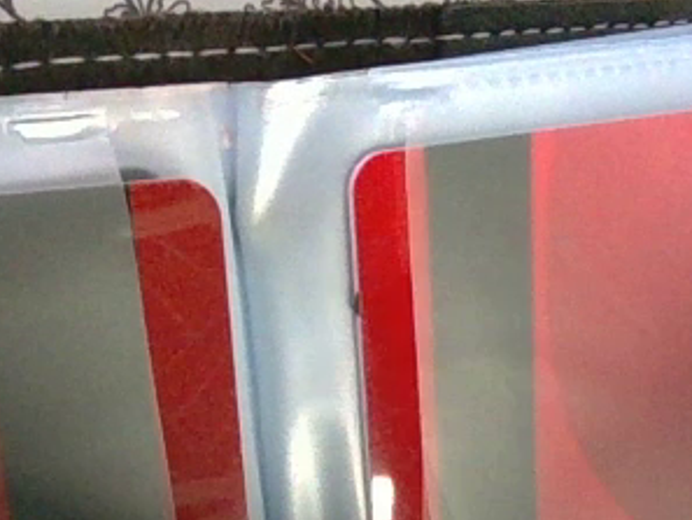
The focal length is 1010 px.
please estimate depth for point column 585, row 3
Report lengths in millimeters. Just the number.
105
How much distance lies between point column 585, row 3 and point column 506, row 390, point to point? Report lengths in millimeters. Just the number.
42
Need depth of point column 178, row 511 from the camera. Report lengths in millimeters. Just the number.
74
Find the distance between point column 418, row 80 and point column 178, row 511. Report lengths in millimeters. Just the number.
39
